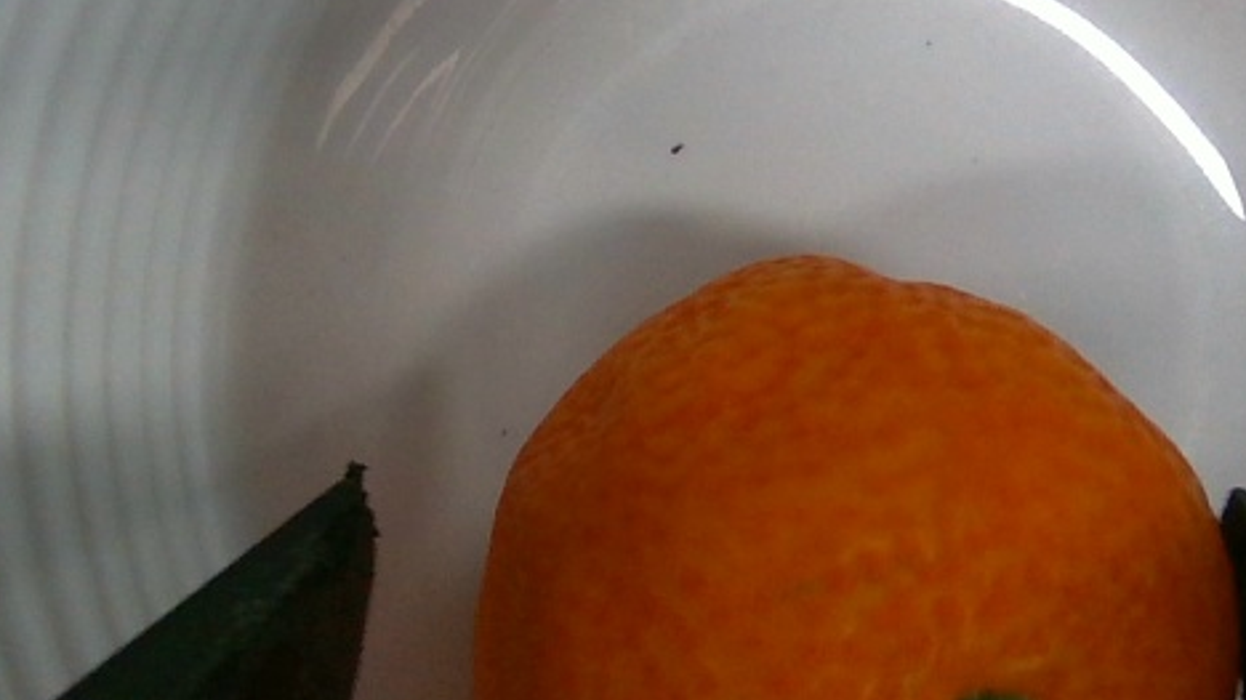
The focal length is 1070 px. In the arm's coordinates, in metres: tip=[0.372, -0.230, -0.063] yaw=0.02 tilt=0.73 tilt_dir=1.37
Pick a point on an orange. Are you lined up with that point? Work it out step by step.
Orange: at (863, 600)
Where the gripper would land if it went straight down: (793, 525)
Error right in the image ~ -0.003 m
Error up in the image ~ -0.006 m
Image right, in the arm's axes = (cos(yaw), sin(yaw)) = (cos(0.02), sin(0.02)) = (1.000, 0.020)
Image up, in the arm's axes = (-sin(yaw), cos(yaw)) = (-0.020, 1.000)
Move = error right * image right + error up * image up = -0.003 * (1.000, 0.020) + (-0.006) * (-0.020, 1.000) = (-0.003, -0.006) m
Target = tip + move = (0.372, -0.230) + (-0.003, -0.006) = (0.369, -0.236) m
Distance to move = sqrt((-0.003)**2 + (-0.006)**2) = 0.007 m
Lined up (within 0.02 m)? 0.007 < 0.02, so yes
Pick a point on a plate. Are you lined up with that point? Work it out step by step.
Plate: at (185, 158)
Where the gripper would land if it went straight down: (793, 525)
Error right in the image ~ -0.060 m
Error up in the image ~ 0.034 m
Image right, in the arm's axes = (cos(yaw), sin(yaw)) = (cos(0.02), sin(0.02)) = (1.000, 0.020)
Image up, in the arm's axes = (-sin(yaw), cos(yaw)) = (-0.020, 1.000)
Move = error right * image right + error up * image up = -0.060 * (1.000, 0.020) + 0.034 * (-0.020, 1.000) = (-0.061, 0.033) m
Target = tip + move = (0.372, -0.230) + (-0.061, 0.033) = (0.311, -0.197) m
Distance to move = sqrt((-0.061)**2 + 0.033**2) = 0.069 m
Lined up (within 0.02 m)? 0.069 >= 0.02, so no
